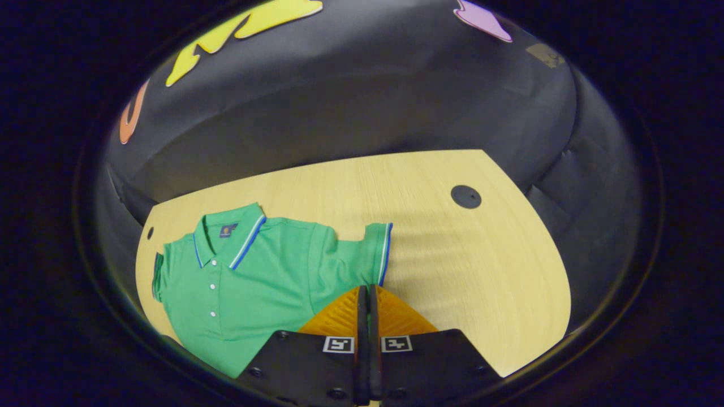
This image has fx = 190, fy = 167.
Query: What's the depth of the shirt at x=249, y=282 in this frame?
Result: 185 millimeters.
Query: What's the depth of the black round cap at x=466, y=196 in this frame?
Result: 265 millimeters.
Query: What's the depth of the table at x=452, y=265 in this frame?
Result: 193 millimeters.
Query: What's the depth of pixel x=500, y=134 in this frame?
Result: 309 millimeters.
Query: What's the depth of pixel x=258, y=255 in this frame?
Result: 221 millimeters.
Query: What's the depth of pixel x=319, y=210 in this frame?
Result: 270 millimeters.
